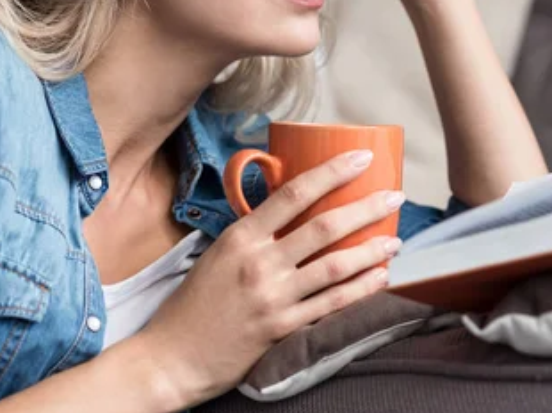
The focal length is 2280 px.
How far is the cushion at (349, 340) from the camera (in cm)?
126.0
